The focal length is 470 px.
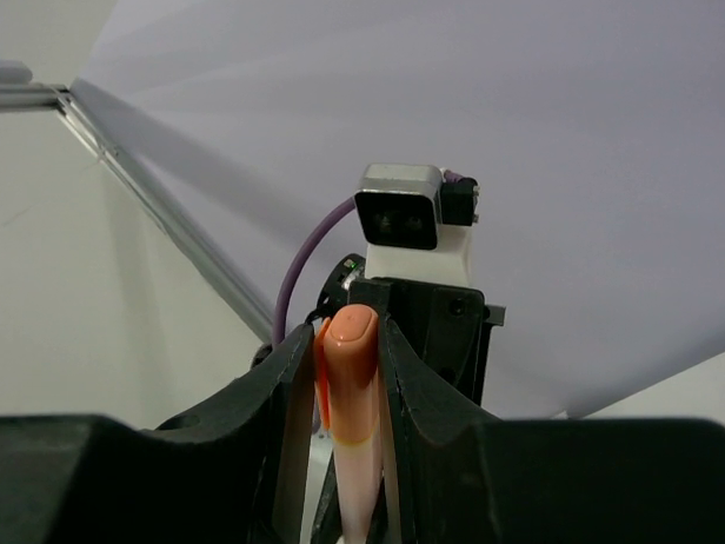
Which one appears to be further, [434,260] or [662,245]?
[662,245]

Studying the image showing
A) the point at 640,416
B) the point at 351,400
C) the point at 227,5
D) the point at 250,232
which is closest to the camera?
the point at 351,400

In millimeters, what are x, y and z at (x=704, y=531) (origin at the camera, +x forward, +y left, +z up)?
(29, -22, -17)

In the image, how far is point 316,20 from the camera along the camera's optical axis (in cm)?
58.4

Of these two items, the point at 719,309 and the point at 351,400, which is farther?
the point at 719,309

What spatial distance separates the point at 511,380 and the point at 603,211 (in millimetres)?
286

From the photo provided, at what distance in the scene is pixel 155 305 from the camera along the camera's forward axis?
902 mm

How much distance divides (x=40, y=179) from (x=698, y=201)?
99.8cm

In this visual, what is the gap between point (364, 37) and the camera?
572 millimetres

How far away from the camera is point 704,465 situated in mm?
32

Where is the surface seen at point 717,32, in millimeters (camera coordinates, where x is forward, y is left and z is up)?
(464, -358, 242)

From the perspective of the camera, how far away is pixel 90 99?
2.495 feet

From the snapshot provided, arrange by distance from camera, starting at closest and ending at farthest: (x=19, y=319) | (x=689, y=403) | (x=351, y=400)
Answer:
1. (x=351, y=400)
2. (x=689, y=403)
3. (x=19, y=319)

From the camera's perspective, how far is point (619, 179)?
1.791 feet

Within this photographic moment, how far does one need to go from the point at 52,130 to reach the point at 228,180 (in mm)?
332

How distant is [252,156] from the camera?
2.278 feet

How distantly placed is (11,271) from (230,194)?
1.651 ft

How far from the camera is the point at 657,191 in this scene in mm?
537

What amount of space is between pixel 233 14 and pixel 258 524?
2.253 feet

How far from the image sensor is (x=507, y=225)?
0.612 m

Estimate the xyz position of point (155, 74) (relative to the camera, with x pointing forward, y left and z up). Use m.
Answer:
(0.697, 0.312, 0.298)

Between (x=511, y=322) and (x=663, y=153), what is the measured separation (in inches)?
11.11

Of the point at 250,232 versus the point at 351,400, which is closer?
the point at 351,400
